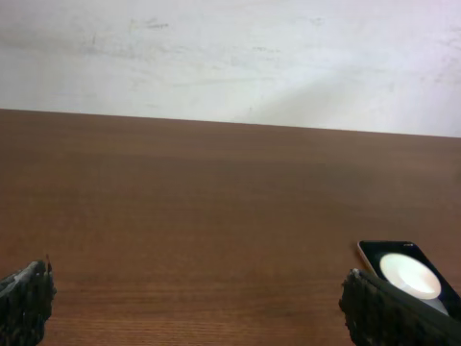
To be level with the phone, the gripper must still advance 7.3 in.
With the gripper as reference, the phone sits to the right.
